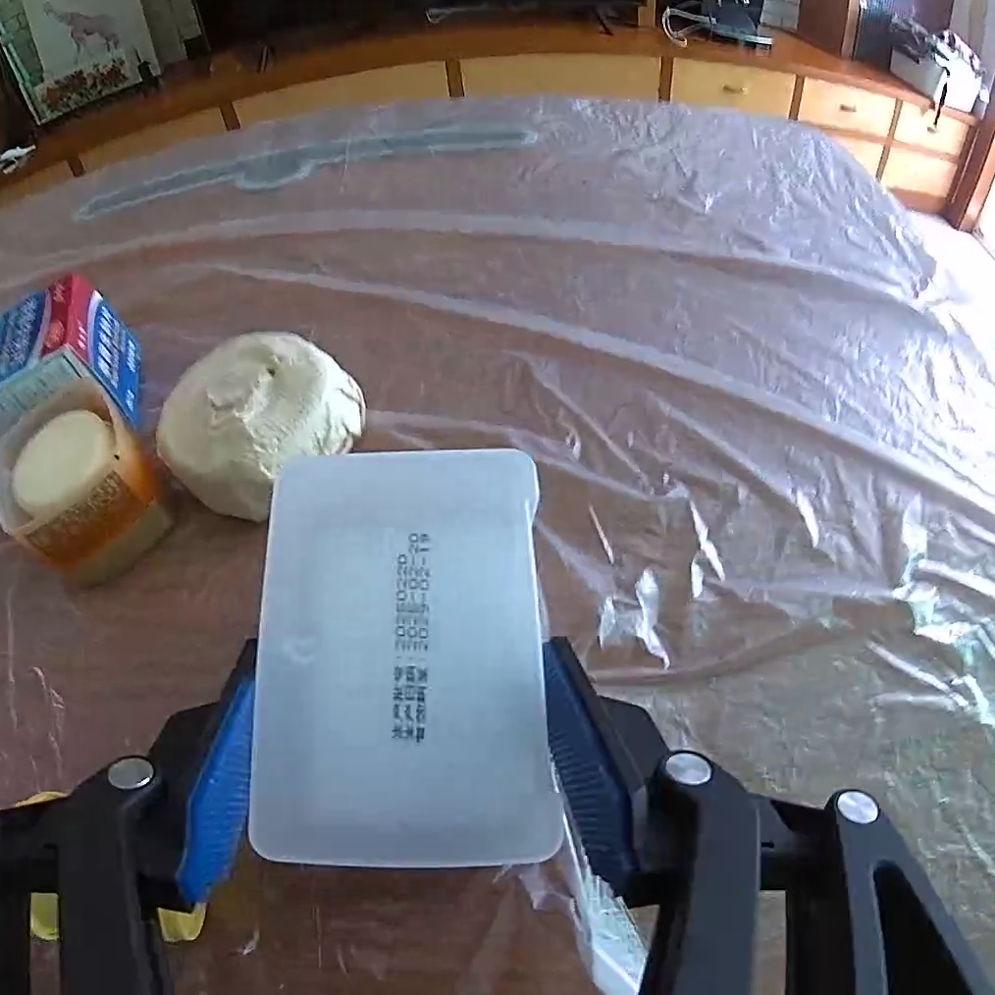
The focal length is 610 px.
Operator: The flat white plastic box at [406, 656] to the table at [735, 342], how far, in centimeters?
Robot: Approximately 15.4cm.
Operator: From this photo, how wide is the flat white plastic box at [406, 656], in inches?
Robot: Approximately 2.1in.
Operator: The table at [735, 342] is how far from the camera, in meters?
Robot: Approximately 0.176m.
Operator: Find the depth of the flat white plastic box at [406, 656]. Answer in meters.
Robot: Approximately 0.105m.
